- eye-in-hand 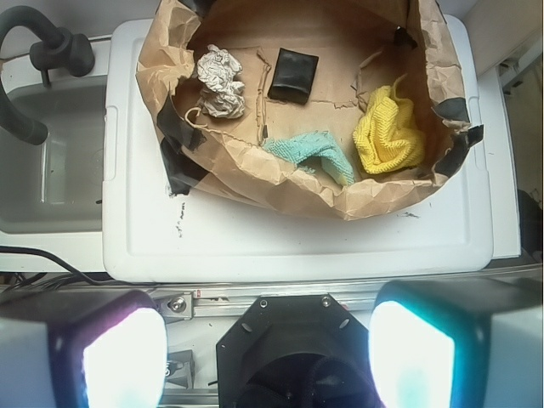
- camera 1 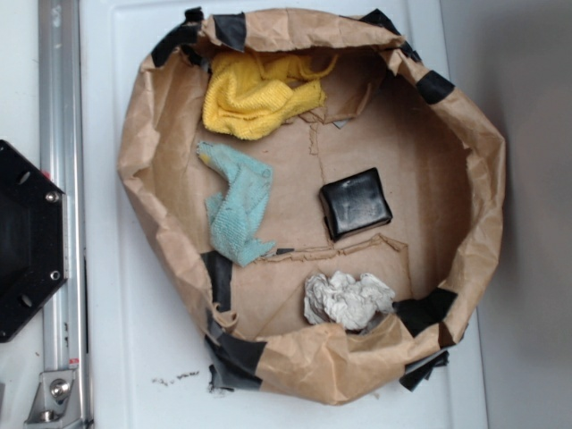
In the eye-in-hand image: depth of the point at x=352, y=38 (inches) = 11
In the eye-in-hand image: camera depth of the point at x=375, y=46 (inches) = 11
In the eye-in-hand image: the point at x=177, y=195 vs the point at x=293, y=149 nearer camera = point at x=293, y=149
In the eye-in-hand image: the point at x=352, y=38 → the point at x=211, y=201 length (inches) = 9
